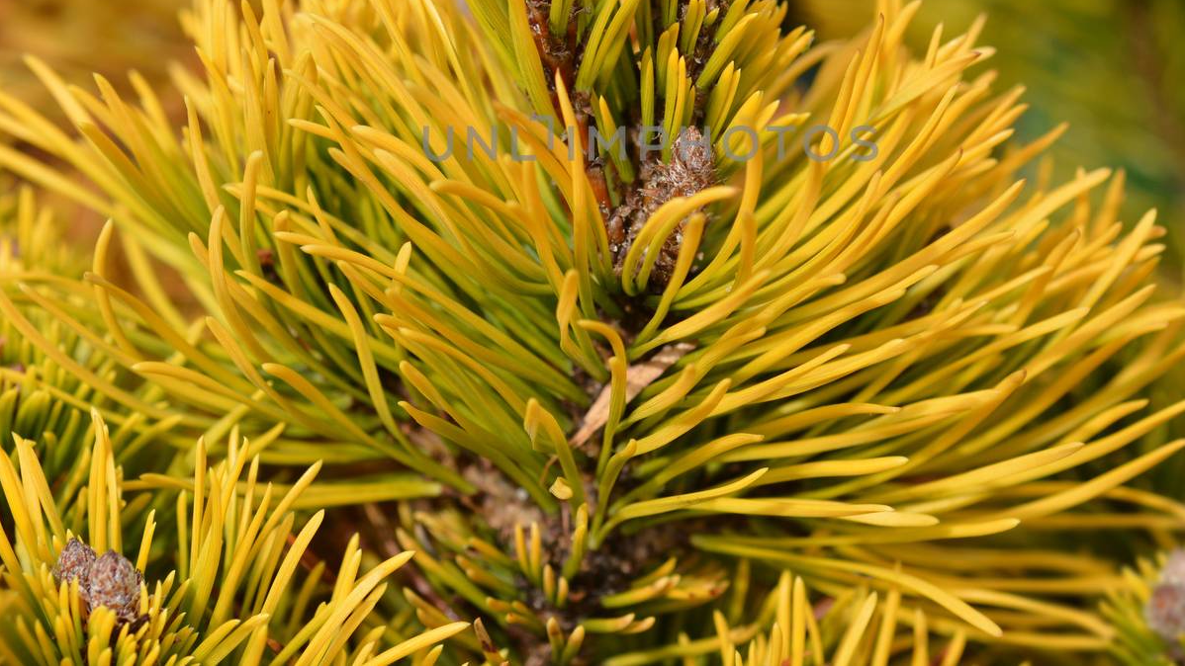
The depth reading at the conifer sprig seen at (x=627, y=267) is 15.6 cm.
